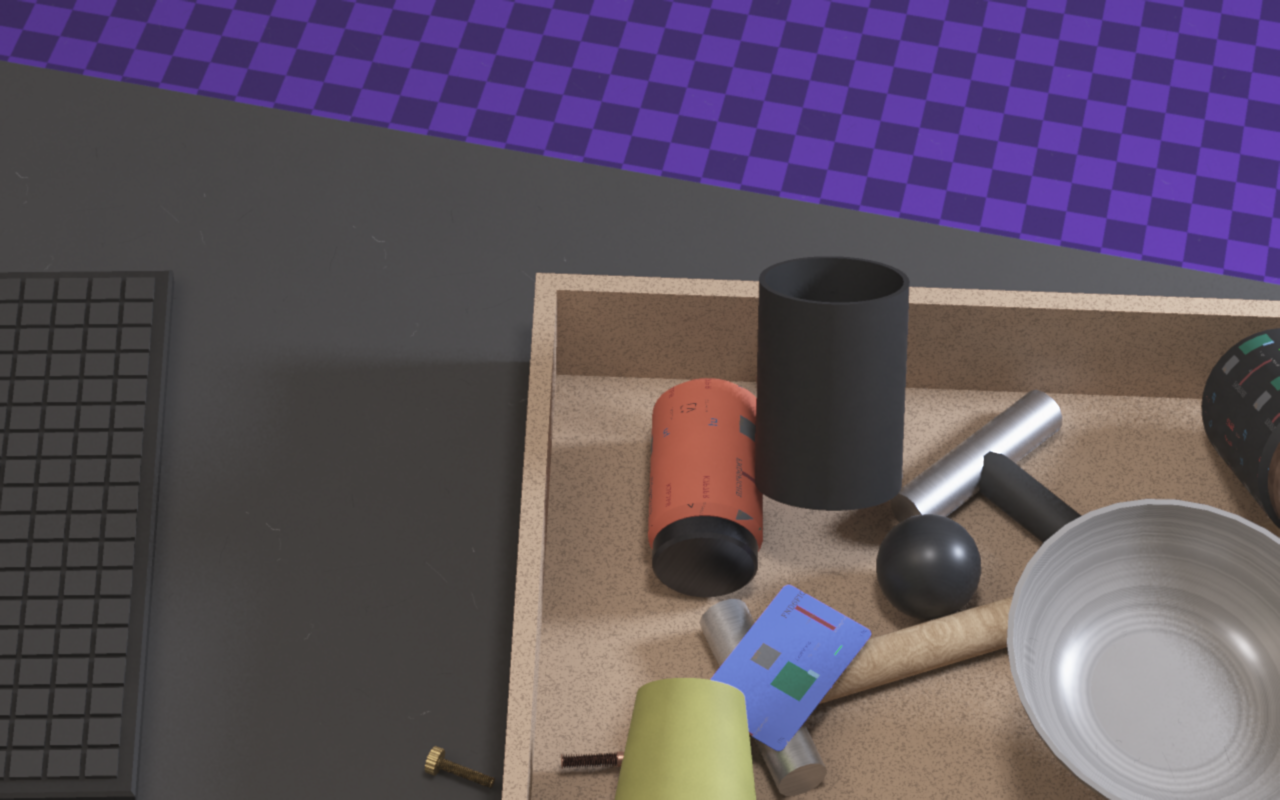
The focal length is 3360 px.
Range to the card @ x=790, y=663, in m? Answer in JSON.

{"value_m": 1.74}

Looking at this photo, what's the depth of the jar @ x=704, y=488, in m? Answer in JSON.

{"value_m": 1.77}

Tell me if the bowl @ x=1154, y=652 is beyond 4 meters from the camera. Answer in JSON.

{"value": false}

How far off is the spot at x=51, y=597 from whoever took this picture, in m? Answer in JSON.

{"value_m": 1.78}

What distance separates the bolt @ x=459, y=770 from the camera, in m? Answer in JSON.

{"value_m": 1.72}

